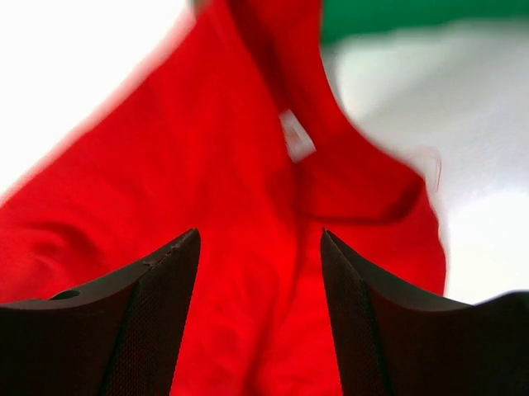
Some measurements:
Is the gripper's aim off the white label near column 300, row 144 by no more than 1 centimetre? No.
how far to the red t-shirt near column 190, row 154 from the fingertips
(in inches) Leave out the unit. 4.1
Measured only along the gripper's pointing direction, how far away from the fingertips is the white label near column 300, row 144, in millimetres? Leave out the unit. 78
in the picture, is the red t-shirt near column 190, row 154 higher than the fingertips Yes.
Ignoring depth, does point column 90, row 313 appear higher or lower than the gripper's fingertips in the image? Lower.
